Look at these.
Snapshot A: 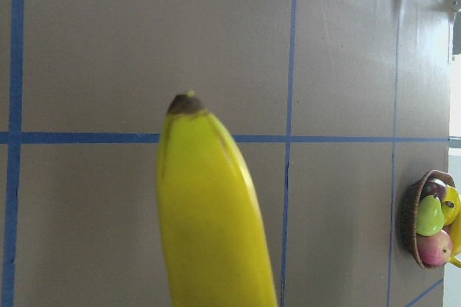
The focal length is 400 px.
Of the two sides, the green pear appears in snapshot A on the right.
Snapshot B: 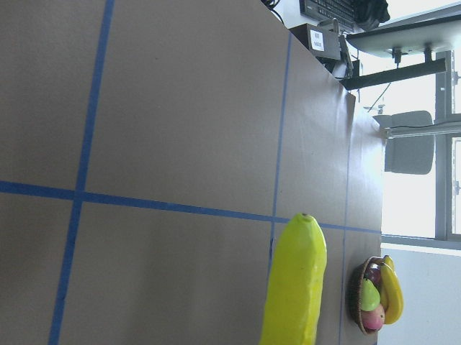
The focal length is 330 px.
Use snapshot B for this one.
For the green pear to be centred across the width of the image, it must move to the left.
